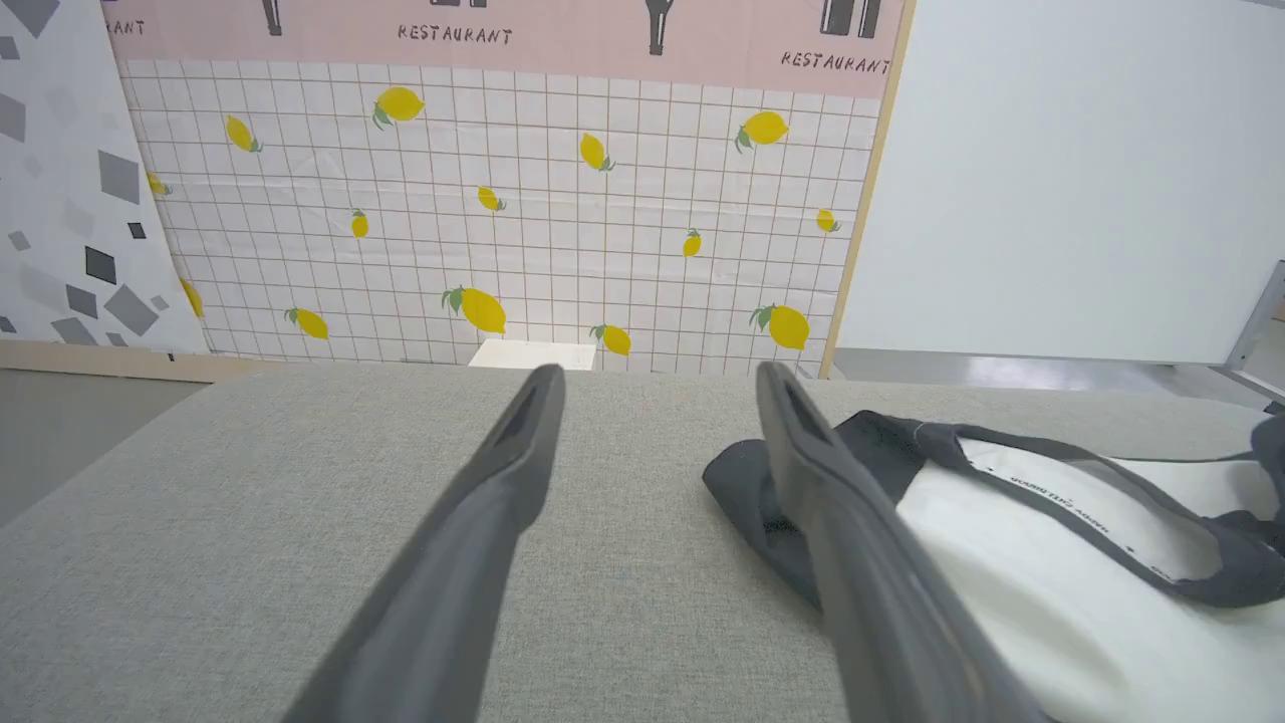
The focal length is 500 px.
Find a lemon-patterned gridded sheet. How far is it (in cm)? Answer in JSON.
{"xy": [430, 207], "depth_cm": 87.4}
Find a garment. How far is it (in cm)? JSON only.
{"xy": [1108, 555], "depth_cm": 23.7}
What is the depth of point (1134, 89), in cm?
93.5
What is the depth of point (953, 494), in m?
0.280
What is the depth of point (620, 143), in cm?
82.6
